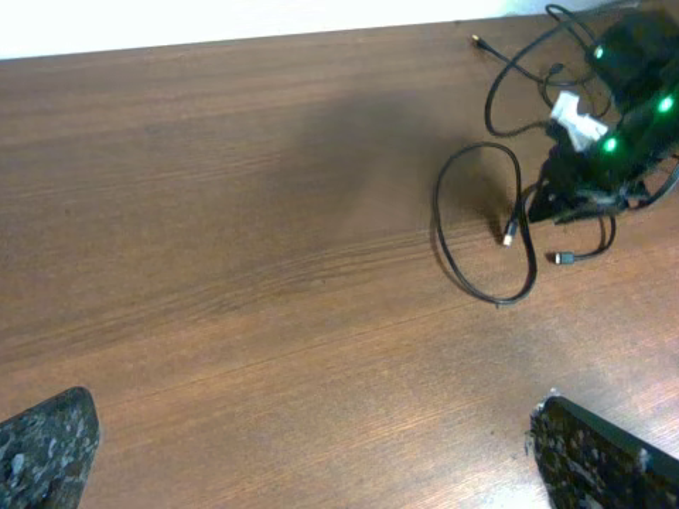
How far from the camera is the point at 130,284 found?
46.8cm

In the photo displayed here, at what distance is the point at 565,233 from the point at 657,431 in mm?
253

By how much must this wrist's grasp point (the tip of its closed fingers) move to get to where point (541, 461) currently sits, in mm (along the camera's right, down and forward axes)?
(46, 10, 1)

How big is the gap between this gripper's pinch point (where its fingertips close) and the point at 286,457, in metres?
0.362

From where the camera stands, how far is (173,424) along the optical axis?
41.4 centimetres

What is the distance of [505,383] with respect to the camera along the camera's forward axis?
0.498m

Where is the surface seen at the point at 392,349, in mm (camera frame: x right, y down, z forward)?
(56, 102, 492)

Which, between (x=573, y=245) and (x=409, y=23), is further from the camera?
(x=409, y=23)

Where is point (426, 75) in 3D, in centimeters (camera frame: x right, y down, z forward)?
(13.6, -28.1, 72.4)

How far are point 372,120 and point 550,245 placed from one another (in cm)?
29.4

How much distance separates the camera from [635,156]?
0.436 metres

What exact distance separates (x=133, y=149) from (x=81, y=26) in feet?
0.635

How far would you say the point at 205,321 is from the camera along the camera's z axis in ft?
1.528

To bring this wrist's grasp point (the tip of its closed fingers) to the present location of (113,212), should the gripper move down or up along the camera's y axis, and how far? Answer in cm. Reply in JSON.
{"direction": "up", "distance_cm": 8.0}

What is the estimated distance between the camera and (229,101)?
618 mm

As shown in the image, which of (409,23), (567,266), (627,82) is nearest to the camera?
(627,82)

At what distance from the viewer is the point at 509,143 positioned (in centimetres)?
68.6

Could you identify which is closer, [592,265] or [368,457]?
[368,457]

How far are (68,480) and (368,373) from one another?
407mm

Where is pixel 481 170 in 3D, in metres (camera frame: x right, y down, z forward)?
(0.198, -0.118, 0.646)

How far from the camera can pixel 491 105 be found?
721 mm

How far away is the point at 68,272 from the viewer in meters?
0.461

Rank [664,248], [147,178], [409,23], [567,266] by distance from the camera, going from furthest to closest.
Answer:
1. [409,23]
2. [664,248]
3. [567,266]
4. [147,178]

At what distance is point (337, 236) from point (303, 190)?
76 millimetres

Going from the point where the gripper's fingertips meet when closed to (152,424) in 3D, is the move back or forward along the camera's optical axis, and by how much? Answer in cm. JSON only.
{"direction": "forward", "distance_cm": 31.5}

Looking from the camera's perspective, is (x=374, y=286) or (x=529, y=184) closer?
(x=374, y=286)

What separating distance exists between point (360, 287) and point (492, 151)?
0.311m
